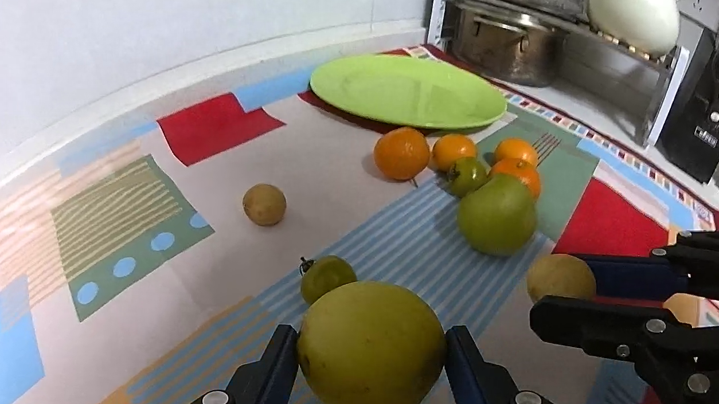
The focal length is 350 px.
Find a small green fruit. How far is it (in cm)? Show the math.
Position in the image: (322, 274)
Edge pixels: (300, 284), (345, 260)
Span in pixels = √((345 − 300)² + (284 − 260)²) = 51 px
True span ≈ 2.4 cm
Distance from the camera = focal length × true span / span in pixels = 350 × 2.4 / 51 = 16.5 cm
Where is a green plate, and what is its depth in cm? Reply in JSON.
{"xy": [402, 90], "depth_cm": 38.4}
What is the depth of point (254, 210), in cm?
20.4
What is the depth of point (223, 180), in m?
0.249
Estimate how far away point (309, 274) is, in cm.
16.5
